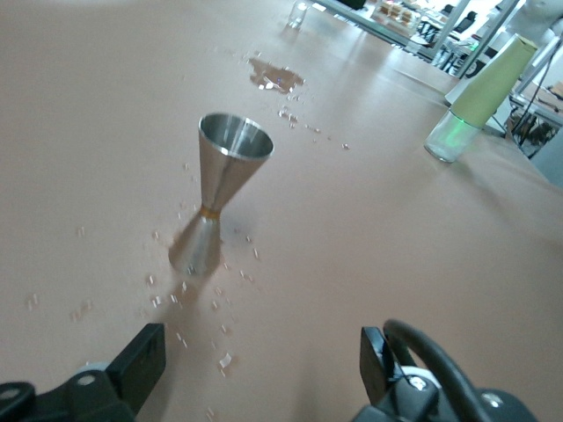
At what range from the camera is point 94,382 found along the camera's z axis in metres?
0.108

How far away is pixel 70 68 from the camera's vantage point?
15.87 inches

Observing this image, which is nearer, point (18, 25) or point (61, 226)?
point (61, 226)

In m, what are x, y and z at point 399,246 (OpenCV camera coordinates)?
(0.137, 0.038, 0.402)

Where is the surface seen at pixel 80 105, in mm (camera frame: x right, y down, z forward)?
(-217, -117, 361)

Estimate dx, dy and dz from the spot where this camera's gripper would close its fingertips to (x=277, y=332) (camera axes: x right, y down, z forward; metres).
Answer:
(0.005, 0.026, 0.091)

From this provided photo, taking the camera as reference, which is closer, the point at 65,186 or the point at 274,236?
the point at 65,186

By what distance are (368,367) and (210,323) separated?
135 millimetres

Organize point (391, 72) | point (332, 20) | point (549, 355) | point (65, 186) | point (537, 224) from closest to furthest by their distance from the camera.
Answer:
point (65, 186), point (549, 355), point (537, 224), point (391, 72), point (332, 20)

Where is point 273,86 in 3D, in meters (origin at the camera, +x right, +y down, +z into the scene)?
(-0.020, -0.233, 0.618)

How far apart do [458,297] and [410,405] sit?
32.2 cm

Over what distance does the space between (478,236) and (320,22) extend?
3.685ft

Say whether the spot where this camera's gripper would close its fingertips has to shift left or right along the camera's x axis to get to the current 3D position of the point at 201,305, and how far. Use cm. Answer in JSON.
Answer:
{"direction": "left", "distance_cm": 5.0}

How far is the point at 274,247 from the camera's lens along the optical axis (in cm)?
32.0

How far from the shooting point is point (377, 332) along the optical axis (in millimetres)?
143

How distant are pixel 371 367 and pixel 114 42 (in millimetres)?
561

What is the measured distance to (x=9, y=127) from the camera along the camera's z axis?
0.297 metres

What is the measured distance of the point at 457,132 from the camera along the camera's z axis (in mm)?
653

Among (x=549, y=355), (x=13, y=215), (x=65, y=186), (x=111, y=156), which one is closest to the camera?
(x=13, y=215)

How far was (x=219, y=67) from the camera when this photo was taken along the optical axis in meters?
0.584

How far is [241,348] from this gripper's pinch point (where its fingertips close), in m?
0.079

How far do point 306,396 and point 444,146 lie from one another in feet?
1.963

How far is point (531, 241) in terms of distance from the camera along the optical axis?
563mm

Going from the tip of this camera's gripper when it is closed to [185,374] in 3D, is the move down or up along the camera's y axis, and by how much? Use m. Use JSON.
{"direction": "down", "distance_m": 0.036}

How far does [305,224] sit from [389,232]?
118 mm

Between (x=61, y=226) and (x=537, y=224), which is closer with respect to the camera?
(x=61, y=226)

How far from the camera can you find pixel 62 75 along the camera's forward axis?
38.5 cm
